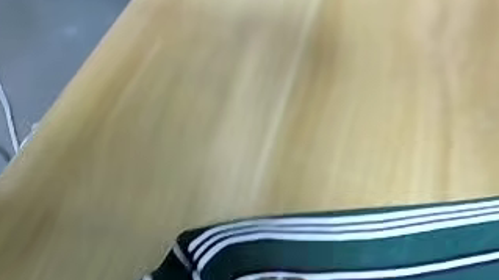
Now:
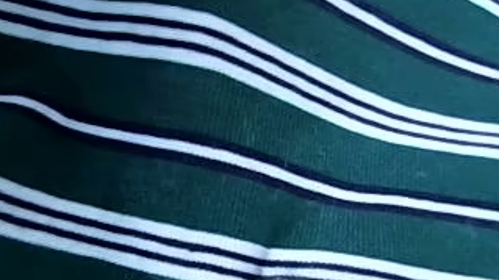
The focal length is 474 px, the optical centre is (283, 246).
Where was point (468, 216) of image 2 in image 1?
out of view
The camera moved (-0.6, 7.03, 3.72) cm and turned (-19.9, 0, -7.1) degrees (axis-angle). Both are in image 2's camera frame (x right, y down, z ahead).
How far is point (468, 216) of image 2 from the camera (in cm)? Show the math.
Same point in image 1: out of view, so can't triangulate
Depth by eye ≈ 11.9 cm
